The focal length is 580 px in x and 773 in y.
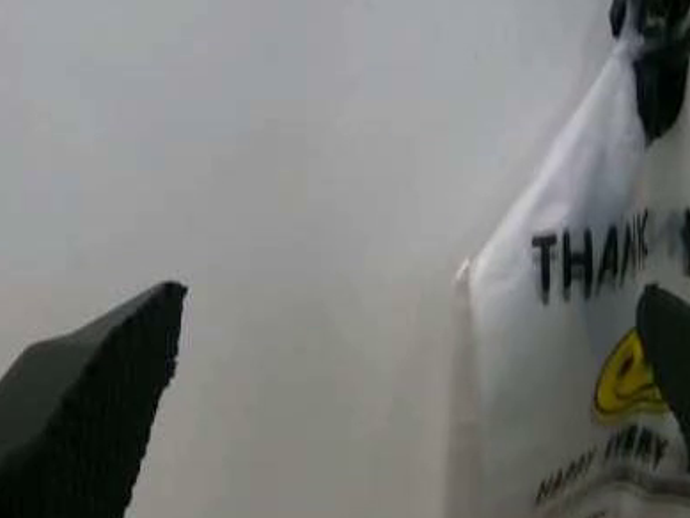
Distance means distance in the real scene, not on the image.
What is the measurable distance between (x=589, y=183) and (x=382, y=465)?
249 millimetres

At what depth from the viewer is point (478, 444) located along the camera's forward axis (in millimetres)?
465

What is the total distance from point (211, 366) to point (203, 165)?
128mm

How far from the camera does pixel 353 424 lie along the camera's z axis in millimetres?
502

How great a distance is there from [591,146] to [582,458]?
7.92 inches

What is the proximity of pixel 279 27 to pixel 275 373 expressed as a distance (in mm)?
213

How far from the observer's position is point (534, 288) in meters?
0.447

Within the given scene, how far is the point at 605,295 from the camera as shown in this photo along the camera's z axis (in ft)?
1.498

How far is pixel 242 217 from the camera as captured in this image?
479 millimetres

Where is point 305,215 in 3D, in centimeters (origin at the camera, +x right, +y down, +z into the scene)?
(-3.1, -2.6, 47.7)

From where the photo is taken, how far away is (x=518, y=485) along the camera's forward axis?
1.572 ft

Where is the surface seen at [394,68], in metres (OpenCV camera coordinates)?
(0.041, -0.112, 0.459)

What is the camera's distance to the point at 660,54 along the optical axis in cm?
42.6

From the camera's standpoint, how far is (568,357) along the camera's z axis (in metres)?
0.461

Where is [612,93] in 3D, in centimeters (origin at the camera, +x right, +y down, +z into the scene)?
(20.5, -9.4, 43.6)

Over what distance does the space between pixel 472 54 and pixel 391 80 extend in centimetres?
6.6

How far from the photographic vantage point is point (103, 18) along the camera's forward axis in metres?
0.459

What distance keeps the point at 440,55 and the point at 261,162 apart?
0.512ft
